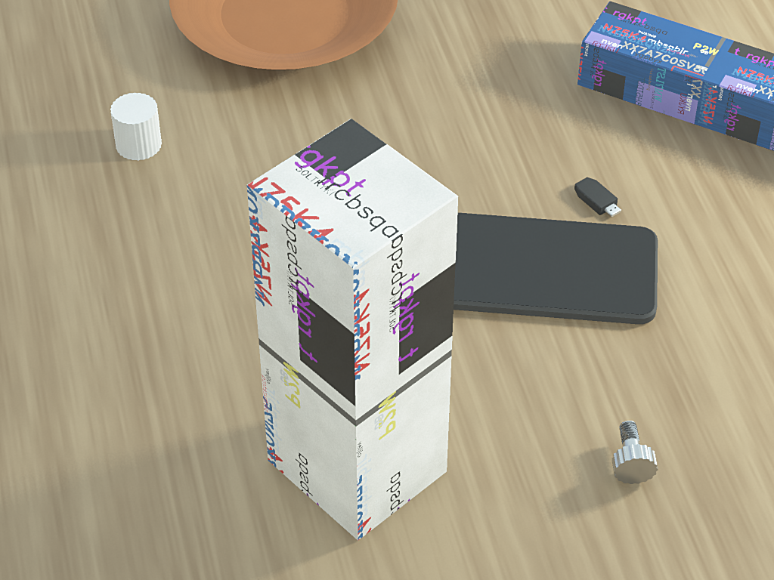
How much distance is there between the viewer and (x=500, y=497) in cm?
101.9

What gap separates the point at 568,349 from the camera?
1.090m

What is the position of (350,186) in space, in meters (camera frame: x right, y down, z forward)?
(-0.017, -0.048, 0.872)

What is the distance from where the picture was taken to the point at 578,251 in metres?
1.131

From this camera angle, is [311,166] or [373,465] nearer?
[311,166]

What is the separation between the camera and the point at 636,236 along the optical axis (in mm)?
1139

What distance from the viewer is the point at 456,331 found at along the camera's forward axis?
1099 mm

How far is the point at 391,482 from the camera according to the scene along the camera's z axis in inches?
38.93

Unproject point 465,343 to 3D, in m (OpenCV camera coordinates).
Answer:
(0.046, 0.032, 1.092)

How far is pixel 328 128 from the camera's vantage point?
3.990 feet

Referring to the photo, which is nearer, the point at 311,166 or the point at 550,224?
the point at 311,166

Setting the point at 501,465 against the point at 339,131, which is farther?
the point at 501,465

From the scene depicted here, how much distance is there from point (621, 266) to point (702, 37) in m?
0.189

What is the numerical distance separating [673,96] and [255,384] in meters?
0.346

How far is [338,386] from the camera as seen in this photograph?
0.916 metres

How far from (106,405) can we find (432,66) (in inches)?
13.73

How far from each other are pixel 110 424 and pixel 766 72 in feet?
1.559

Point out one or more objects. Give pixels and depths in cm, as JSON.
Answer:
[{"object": "box", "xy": [354, 322], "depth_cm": 86.7}, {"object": "phone", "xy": [555, 269], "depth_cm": 112.1}]
